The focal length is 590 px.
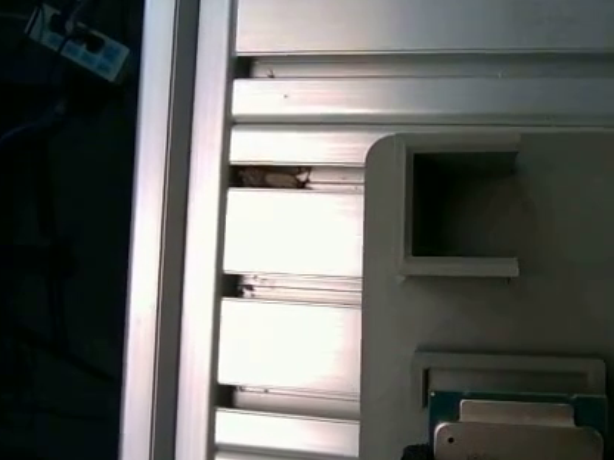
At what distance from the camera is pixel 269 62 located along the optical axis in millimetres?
214

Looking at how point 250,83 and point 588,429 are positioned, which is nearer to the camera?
point 588,429

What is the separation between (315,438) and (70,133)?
116.6cm

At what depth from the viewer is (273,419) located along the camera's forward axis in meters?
0.20

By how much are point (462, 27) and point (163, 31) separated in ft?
0.35

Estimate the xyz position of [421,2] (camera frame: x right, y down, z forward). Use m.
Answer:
(0.039, -0.077, 0.199)

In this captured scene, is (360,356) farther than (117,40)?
No

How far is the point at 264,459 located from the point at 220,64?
0.14 metres

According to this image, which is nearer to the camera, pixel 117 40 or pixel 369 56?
pixel 369 56

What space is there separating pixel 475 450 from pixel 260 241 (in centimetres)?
10.6

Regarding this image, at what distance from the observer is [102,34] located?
1.22 m

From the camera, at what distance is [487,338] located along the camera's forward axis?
17.2 cm

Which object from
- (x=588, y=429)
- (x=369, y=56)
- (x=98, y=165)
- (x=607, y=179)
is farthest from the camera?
(x=98, y=165)

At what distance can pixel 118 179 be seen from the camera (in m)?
1.18

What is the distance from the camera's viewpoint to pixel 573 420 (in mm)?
129

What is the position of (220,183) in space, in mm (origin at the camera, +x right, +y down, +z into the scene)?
(-30, -16, 211)

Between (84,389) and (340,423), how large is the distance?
110.1 centimetres

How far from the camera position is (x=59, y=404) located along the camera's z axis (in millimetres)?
1185

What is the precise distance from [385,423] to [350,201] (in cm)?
7.3

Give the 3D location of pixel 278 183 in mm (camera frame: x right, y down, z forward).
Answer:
(-10, -16, 210)

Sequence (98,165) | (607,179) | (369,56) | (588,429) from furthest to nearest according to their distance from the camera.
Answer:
(98,165) > (369,56) > (607,179) > (588,429)

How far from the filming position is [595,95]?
6.94 inches

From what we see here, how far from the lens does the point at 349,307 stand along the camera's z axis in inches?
7.70
